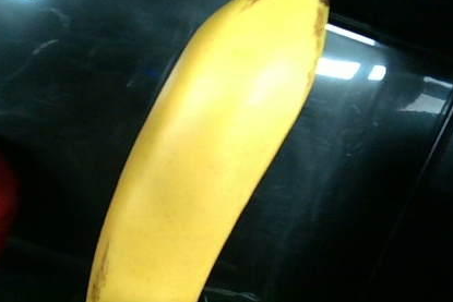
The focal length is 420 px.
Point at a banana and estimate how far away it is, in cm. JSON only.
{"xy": [228, 105], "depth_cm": 10.5}
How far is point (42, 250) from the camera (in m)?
0.232
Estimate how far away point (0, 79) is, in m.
0.211
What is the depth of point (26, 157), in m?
0.221
